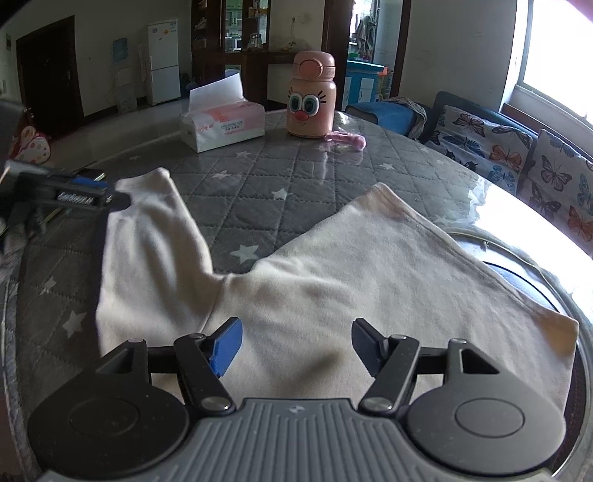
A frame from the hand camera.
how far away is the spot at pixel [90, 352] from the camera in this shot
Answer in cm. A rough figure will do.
The spot at pixel [90, 352] sits about 15 cm away.
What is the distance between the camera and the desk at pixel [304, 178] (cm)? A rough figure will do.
Somewhere near 33 cm.
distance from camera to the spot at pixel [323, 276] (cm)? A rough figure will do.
It's roughly 21 cm from the lens.
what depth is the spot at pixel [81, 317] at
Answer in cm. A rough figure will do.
Roughly 17 cm.
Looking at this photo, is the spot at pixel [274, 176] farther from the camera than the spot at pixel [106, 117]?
nope
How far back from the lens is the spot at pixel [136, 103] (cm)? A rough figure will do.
Approximately 340 cm.
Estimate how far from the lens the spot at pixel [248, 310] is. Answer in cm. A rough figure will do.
I'd estimate 18 cm.
